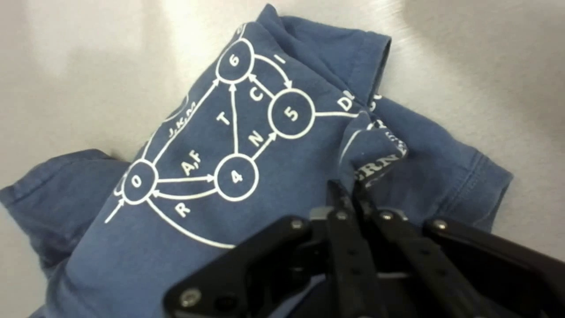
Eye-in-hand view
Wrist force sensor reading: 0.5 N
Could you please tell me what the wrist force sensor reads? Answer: It reads 0.5 N.
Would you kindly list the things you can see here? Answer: I can see a crumpled blue T-shirt with a white printed diagram, a pale surface and a black gripper.
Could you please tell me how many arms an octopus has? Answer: An octopus has eight arms.
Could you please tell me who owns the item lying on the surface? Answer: I'm afraid the photo can't tell me who owns it.
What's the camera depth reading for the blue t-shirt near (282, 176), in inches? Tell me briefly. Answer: The blue t-shirt near (282, 176) has a depth from the camera of 7.2in.
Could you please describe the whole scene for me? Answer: A dark blue T-shirt lies crumpled on a pale surface. It is printed with a white diagram of numbered circles joined by lettered arrows. A black gripper reaches in from the bottom of the view, over part of the fabric.
